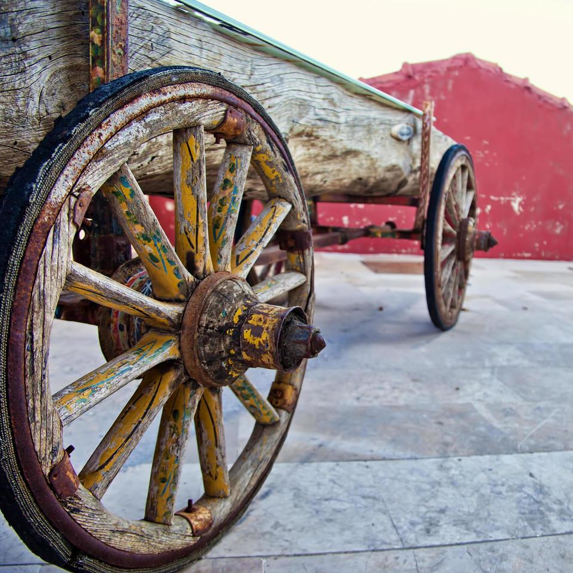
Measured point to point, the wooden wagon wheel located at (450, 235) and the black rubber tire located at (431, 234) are 0.43 m apart.
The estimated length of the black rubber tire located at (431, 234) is 0.78 m.
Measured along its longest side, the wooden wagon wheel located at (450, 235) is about 0.89 m.
